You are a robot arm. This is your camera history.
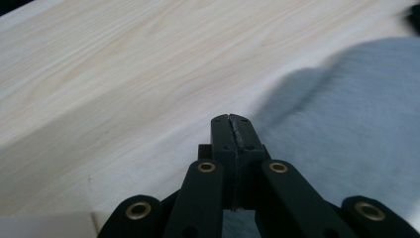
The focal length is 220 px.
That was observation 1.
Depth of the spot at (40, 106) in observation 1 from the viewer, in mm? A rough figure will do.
172 mm.
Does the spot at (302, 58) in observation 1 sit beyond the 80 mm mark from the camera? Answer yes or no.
Yes.
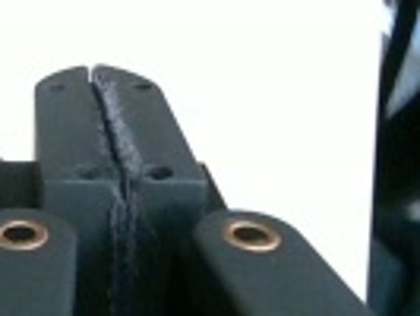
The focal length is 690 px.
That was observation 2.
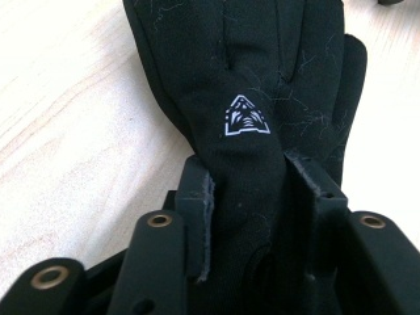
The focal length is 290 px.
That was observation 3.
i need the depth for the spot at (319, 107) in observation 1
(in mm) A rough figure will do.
147 mm.
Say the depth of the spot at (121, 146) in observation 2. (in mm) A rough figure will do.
85 mm.
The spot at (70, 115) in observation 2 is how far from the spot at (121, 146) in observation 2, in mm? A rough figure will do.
10 mm.
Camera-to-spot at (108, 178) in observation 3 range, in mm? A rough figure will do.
115 mm.
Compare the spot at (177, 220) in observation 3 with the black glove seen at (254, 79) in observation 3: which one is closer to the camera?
The spot at (177, 220) in observation 3.
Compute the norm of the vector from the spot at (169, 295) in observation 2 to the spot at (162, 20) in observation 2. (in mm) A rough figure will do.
112 mm.
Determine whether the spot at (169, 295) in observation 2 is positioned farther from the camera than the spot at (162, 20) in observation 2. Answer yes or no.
No.
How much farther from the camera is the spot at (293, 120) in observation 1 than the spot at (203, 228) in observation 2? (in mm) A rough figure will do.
70 mm.
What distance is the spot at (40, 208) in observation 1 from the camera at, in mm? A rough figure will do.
145 mm.
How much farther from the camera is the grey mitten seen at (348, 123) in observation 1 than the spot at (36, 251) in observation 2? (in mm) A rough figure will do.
74 mm.
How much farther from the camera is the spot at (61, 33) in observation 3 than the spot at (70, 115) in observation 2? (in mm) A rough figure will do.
42 mm.
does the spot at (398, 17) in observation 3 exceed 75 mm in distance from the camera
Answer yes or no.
Yes.
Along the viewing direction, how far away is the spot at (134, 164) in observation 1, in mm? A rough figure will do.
148 mm.
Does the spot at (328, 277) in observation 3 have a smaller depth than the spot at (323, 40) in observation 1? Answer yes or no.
Yes.
